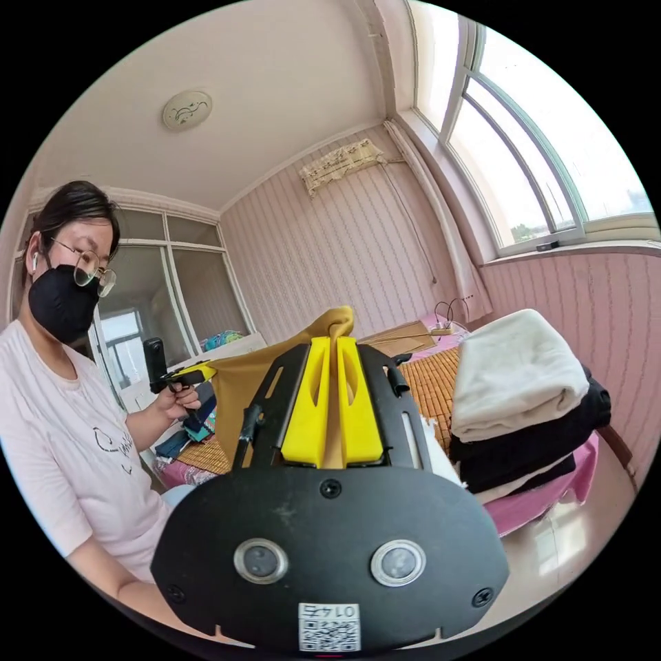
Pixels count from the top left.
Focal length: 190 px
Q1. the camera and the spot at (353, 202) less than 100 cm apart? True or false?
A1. false

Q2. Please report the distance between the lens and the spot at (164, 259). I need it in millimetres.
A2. Around 1557 mm.

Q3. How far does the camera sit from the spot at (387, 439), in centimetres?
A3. About 6.1 cm from the camera.

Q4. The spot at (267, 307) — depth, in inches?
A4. Its depth is about 94.8 in.

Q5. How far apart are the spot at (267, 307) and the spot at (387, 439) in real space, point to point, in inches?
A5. Estimated: 99.0 in.

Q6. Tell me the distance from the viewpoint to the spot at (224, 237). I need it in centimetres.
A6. 238.9 cm or so.

